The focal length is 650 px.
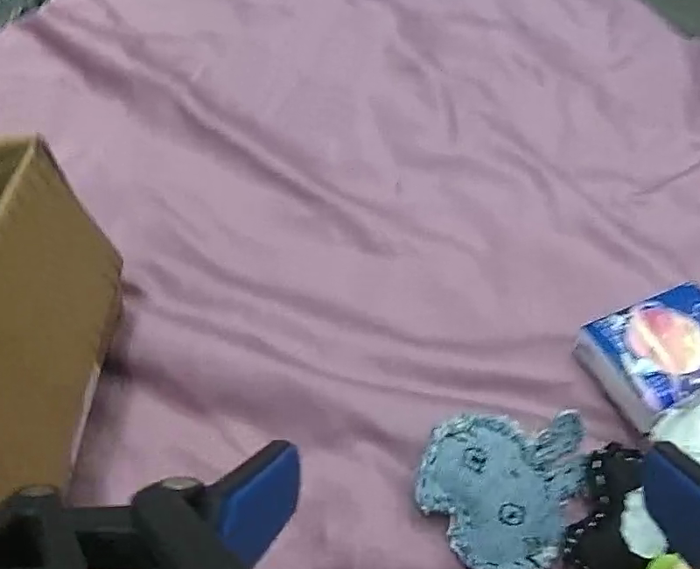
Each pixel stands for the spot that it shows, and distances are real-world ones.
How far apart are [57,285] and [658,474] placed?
0.20 m

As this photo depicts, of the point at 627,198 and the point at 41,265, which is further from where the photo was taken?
the point at 627,198

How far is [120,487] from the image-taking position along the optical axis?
0.24 metres

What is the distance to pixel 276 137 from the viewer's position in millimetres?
350

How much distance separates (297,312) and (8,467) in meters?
0.14

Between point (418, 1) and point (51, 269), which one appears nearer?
point (51, 269)

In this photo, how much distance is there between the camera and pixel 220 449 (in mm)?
247

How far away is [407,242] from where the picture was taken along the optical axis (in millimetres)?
309

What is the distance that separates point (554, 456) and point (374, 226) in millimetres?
142

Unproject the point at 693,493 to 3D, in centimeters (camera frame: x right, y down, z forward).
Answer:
(6.1, 3.8, 10.2)

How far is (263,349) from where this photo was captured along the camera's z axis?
0.27m

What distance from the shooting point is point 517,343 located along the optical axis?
0.27 metres

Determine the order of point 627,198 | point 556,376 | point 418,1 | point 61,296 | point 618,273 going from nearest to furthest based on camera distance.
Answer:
point 61,296 → point 556,376 → point 618,273 → point 627,198 → point 418,1

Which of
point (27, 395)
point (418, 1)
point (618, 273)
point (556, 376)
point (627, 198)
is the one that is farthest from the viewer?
point (418, 1)

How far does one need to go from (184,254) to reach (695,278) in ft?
0.82

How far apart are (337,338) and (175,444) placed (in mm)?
81

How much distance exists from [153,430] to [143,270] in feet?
0.27

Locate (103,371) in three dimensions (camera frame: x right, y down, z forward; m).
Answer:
(-0.109, 0.037, 0.271)

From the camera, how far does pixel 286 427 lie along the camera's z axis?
0.25 meters

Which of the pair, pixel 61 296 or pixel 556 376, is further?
pixel 556 376

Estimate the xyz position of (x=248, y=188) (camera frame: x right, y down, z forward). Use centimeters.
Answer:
(-5.3, -4.9, 33.1)

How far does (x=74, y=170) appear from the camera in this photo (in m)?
0.35

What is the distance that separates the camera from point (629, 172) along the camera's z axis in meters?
0.33
